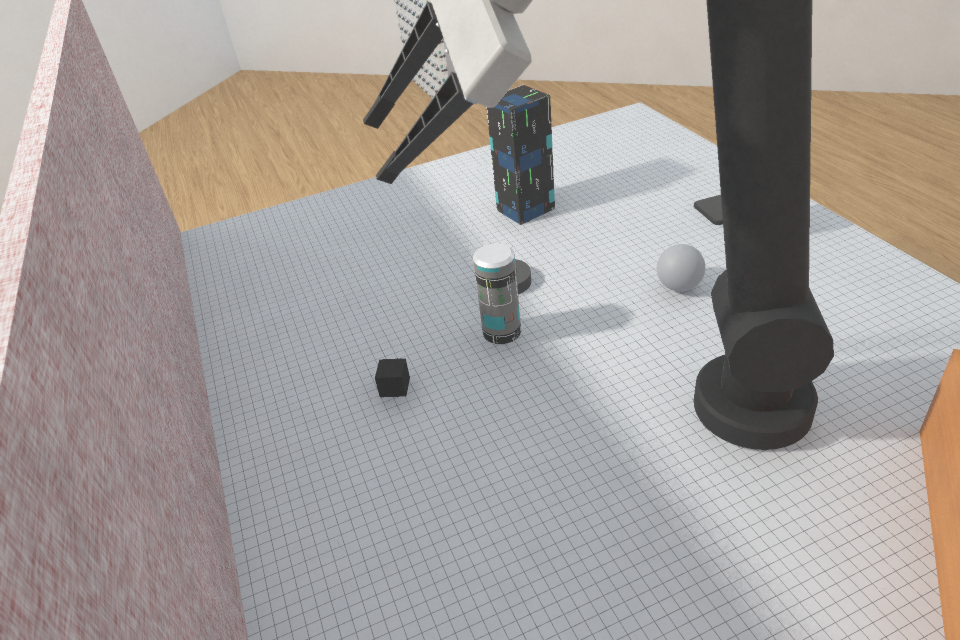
**Quick one: depth of the can at column 497, row 293? In mm, please. Answer in a sentence.**
Looking through the camera, the can at column 497, row 293 is about 902 mm away.

**Can you tell me whether the box at column 522, row 154 or the ball at column 681, row 267 is closer to the camera? Answer in a sentence.**
Depth-wise, of the box at column 522, row 154 and the ball at column 681, row 267, the nearer is the ball.

**Farther one, the point at column 793, row 6 or the cube at column 392, row 377? Answer in a sentence.**
Between the cube at column 392, row 377 and the point at column 793, row 6, the one that lies farther from the camera is the cube at column 392, row 377.

**Let me know the depth of the point at column 594, row 540. In mm, please. Answer in a sentence.**
The depth of the point at column 594, row 540 is 714 mm.

